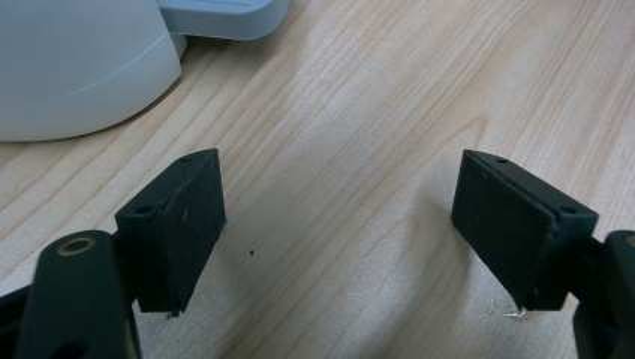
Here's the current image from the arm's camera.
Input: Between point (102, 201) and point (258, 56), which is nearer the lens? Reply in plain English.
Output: The closer one is point (102, 201).
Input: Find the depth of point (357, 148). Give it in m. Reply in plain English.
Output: Approximately 0.114 meters.
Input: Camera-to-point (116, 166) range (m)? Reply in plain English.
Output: The depth is 0.110 meters.
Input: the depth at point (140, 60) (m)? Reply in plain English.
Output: Maybe 0.101 meters.
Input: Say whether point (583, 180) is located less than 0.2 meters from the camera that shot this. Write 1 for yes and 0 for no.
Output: 1
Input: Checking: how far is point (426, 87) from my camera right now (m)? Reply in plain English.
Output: Somewhere near 0.126 meters.
